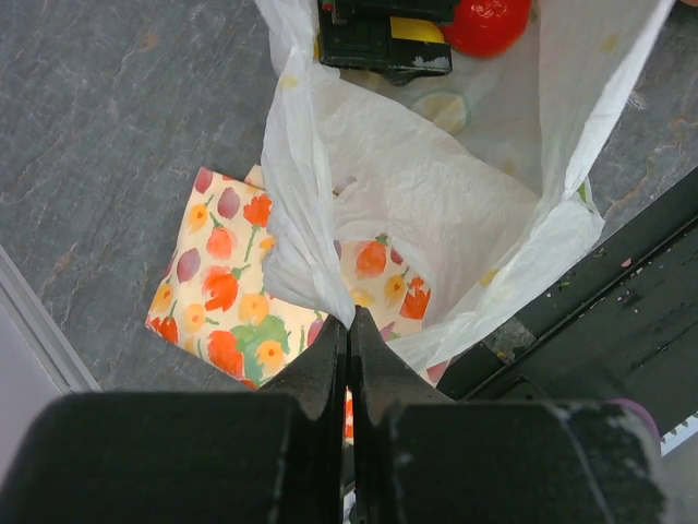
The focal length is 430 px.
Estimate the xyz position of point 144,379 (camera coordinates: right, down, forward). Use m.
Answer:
(-0.207, 0.114, 0.417)

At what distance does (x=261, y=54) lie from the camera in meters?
0.413

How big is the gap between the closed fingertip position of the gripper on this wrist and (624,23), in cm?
22.1

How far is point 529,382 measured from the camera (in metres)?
0.361

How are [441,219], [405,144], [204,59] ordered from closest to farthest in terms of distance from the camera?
[441,219], [405,144], [204,59]

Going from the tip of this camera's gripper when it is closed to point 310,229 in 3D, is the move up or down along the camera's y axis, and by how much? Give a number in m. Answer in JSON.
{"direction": "up", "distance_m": 0.030}

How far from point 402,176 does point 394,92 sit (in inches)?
5.04

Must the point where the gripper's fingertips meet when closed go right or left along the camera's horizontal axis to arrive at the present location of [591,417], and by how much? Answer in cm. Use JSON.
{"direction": "right", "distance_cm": 2.0}

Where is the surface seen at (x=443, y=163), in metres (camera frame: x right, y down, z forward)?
(0.053, -0.060, 0.257)

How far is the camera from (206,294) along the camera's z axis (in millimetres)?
375

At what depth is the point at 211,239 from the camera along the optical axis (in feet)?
1.247

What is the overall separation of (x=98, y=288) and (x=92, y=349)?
2.43 inches

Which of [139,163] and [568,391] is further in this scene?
[139,163]

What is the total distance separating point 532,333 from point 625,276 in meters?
0.090

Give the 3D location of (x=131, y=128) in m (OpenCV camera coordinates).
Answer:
(-0.227, -0.137, 0.430)

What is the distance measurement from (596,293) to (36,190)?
22.02 inches

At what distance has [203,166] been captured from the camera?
16.41 inches

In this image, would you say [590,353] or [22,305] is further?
[22,305]

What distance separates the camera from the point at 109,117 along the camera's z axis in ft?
1.425

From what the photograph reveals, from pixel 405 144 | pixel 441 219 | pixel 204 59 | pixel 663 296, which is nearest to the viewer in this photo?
pixel 441 219

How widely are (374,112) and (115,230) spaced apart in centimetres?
30.3

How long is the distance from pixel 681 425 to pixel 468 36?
357 mm

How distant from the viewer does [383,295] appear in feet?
1.189

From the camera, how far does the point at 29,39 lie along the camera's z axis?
452 mm

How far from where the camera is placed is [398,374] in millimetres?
89

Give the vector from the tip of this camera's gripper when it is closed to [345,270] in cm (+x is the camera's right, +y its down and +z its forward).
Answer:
(-0.7, -1.3, 21.6)

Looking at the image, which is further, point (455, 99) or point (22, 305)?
point (22, 305)
